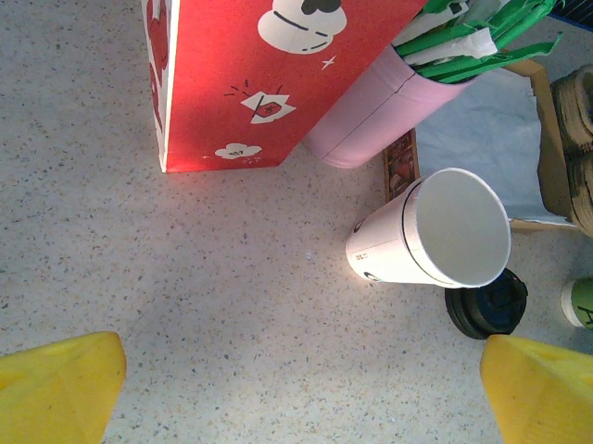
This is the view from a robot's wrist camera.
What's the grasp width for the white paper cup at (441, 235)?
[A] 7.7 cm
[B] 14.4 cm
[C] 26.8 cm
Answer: [A]
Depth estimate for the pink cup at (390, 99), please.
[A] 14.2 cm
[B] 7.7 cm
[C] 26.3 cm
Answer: [C]
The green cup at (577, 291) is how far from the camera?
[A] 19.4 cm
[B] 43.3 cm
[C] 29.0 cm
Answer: [B]
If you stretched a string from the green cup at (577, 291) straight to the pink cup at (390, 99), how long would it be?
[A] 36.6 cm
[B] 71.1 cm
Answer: [A]
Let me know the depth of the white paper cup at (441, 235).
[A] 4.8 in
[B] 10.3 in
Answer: [B]
